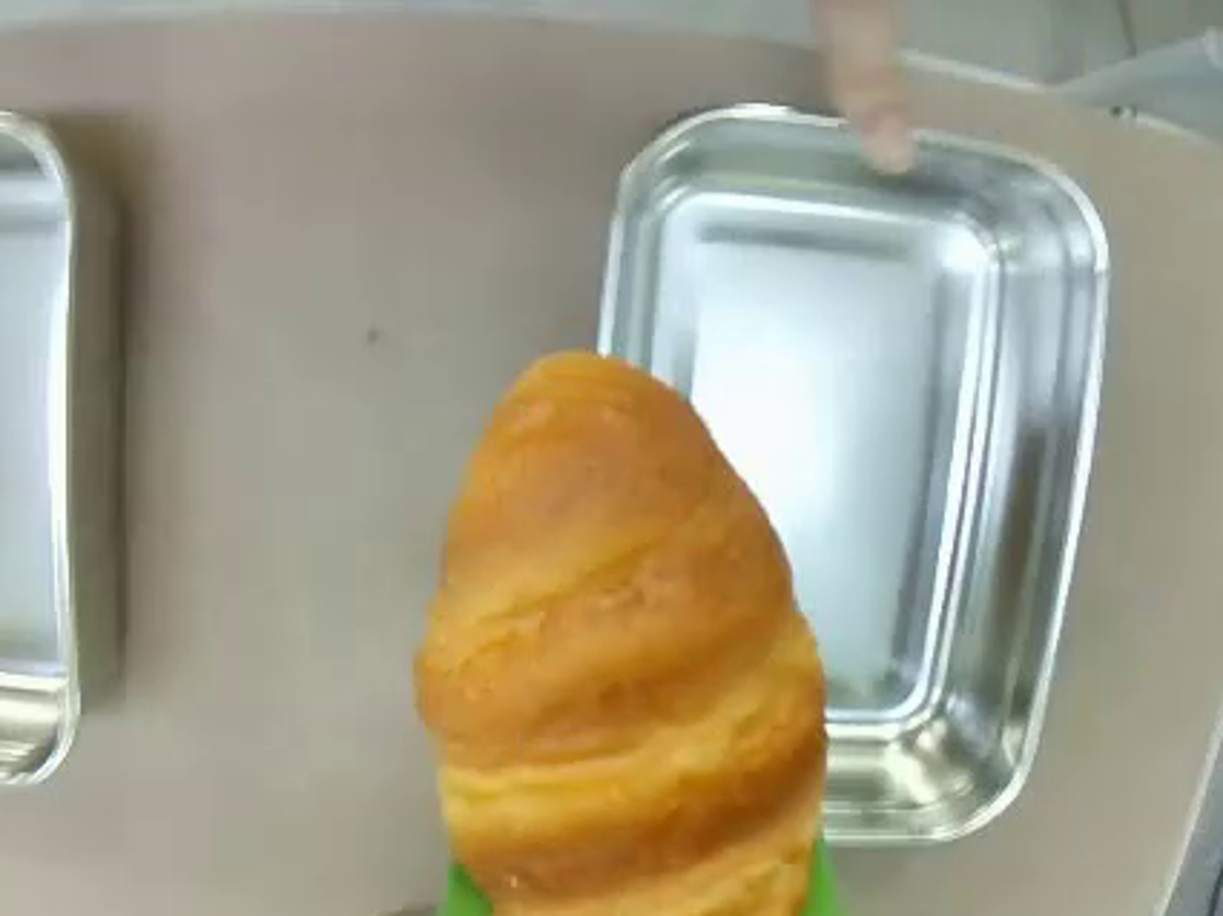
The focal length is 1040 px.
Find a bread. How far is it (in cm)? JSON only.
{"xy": [621, 670], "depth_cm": 10.4}
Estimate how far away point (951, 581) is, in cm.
30.7
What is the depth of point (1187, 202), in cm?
28.0
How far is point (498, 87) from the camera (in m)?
0.272
